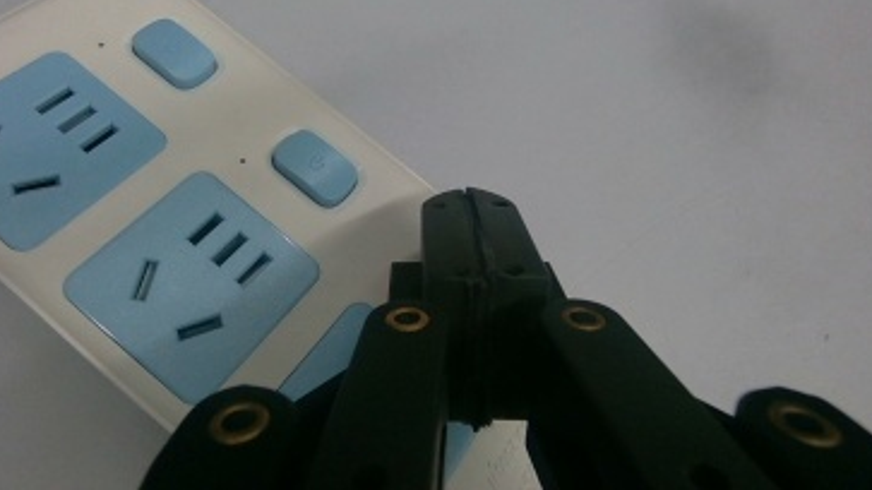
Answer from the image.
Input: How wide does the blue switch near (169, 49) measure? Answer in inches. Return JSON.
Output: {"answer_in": 0.5}
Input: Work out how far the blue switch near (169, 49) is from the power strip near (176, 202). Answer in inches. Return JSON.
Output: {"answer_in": 1.5}
